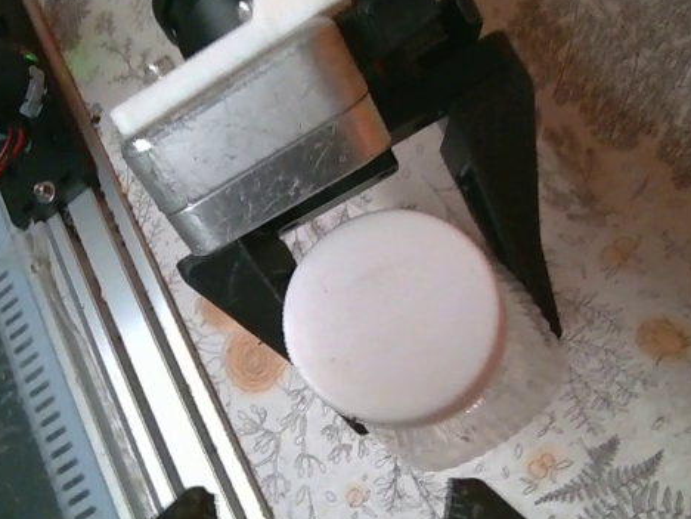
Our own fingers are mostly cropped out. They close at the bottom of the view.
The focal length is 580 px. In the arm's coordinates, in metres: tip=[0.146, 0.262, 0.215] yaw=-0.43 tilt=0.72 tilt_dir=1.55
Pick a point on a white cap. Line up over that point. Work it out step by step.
White cap: pixel (394, 317)
Where the gripper would land: (468, 447)
Offset right in the picture ≈ 0.010 m (measured parallel to the ground, though from here the point appears left of the landing spot)
Offset up in the picture ≈ 0.032 m
Picture right, in the arm's axes = (cos(yaw), sin(yaw)) = (cos(-0.43), sin(-0.43)) = (0.909, -0.417)
Picture up, in the arm's axes = (-sin(yaw), cos(yaw)) = (0.417, 0.909)
Move = offset right · picture right + offset up · picture up = 0.010 · (0.909, -0.417) + 0.032 · (0.417, 0.909) = (0.022, 0.025) m
Target = tip + move = (0.146, 0.262) + (0.022, 0.025) = (0.168, 0.287) m
Distance to move = √(0.022² + 0.025²) = 0.033 m
Lined up before moving (within 0.02 m)? 0.033 ≥ 0.02, so no
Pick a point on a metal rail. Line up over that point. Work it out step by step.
Metal rail: pixel (166, 386)
Where the gripper would land: (468, 447)
Offset right in the picture ≈ -0.176 m
Offset up in the picture ≈ 0.037 m
Picture right, in the arm's axes = (cos(yaw), sin(yaw)) = (cos(-0.43), sin(-0.43)) = (0.909, -0.417)
Picture up, in the arm's axes = (-sin(yaw), cos(yaw)) = (0.417, 0.909)
Move = offset right · picture right + offset up · picture up = -0.176 · (0.909, -0.417) + 0.037 · (0.417, 0.909) = (-0.145, 0.107) m
Target = tip + move = (0.146, 0.262) + (-0.145, 0.107) = (0.001, 0.369) m
Distance to move = √((-0.145)² + 0.107²) = 0.180 m
Lined up before moving (within 0.02 m)? 0.180 ≥ 0.02, so no
